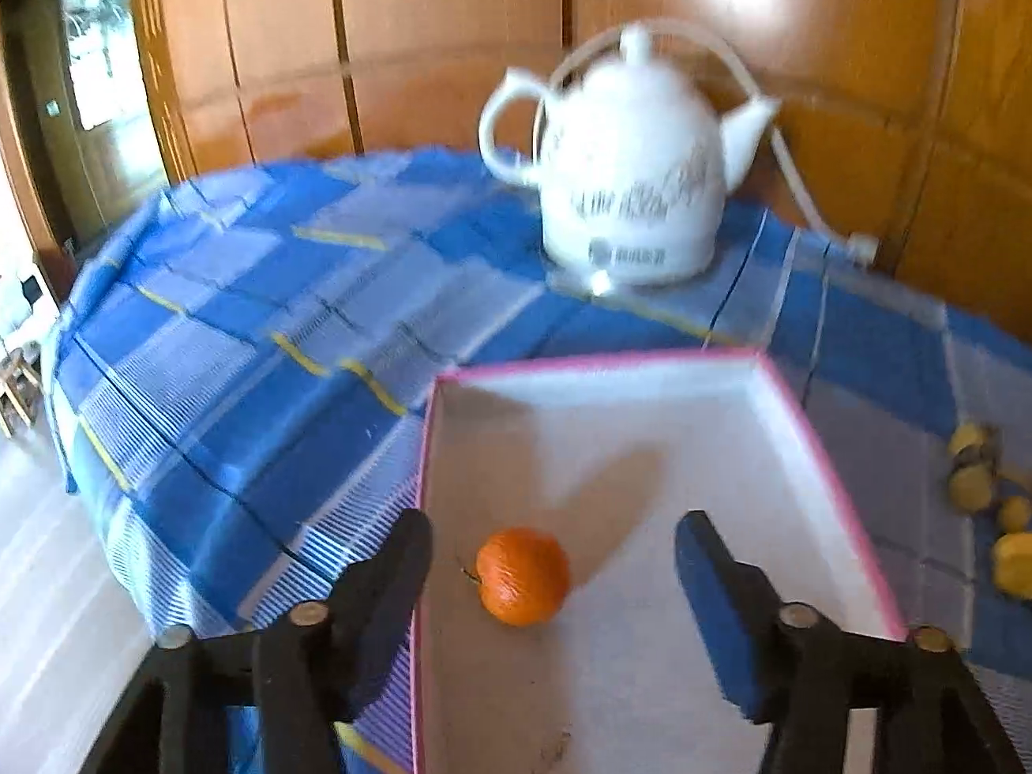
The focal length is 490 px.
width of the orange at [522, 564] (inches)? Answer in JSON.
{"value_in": 1.3}

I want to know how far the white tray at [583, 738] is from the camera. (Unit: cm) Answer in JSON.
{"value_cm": 15.0}

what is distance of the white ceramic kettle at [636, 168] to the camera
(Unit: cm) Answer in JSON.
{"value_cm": 30.3}

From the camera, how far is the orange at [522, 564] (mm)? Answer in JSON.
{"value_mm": 165}

